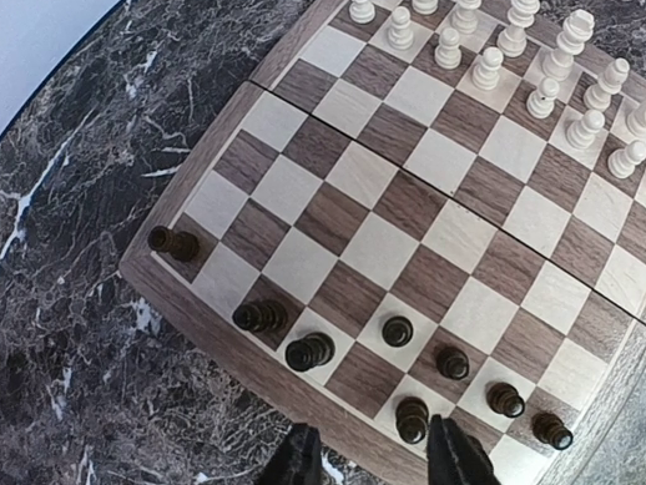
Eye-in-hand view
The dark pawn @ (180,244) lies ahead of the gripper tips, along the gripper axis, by 13 centimeters.
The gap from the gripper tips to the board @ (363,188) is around 15 centimeters.
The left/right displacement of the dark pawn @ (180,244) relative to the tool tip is 10 centimeters left.
